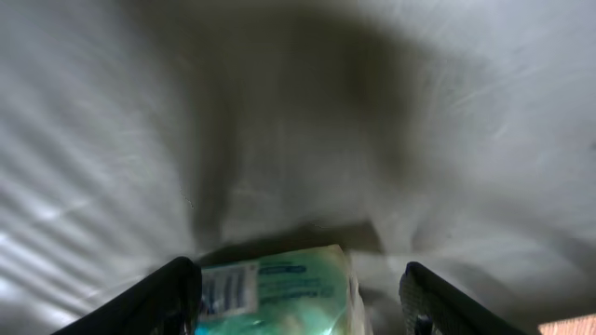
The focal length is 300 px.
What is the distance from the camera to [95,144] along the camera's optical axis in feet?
0.258

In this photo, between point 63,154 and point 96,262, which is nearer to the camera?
point 63,154

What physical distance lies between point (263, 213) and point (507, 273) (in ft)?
0.318

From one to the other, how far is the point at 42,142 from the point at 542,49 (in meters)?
0.123

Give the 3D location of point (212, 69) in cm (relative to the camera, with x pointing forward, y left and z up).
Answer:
(6.9, 2.0, 2.3)

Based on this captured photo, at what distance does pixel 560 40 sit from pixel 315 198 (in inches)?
2.74

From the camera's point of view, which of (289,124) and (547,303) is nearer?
(289,124)

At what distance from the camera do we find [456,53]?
0.067 meters

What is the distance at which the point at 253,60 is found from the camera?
2.70 inches

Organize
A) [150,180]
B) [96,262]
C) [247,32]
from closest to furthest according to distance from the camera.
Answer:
[247,32]
[150,180]
[96,262]

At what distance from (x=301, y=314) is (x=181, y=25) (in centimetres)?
7.9

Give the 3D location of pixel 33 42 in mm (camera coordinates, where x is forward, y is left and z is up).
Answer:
(63, 56, 27)

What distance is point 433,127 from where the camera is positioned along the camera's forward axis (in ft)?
0.259

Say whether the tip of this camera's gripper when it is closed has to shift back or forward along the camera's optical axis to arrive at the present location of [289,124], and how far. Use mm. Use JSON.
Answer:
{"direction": "back", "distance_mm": 17}

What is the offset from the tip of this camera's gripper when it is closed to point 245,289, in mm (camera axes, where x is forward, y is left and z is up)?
(-5, 15, -3)

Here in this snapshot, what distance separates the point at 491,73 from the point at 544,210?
0.057 metres

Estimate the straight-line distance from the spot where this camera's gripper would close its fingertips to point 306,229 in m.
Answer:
0.015

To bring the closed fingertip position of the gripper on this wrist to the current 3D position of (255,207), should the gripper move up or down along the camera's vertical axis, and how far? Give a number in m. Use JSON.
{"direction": "up", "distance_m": 0.022}

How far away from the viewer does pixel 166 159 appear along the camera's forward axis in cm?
8.2

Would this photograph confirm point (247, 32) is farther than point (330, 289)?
No

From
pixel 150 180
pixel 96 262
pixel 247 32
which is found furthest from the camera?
pixel 96 262

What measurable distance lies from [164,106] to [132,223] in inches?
1.76

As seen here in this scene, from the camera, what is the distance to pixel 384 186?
90 millimetres

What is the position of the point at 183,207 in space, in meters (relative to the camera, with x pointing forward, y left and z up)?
(0.092, 0.035, -0.012)

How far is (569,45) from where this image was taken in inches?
2.61

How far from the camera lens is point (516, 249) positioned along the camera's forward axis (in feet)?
0.355

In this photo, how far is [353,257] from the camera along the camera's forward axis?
108 mm
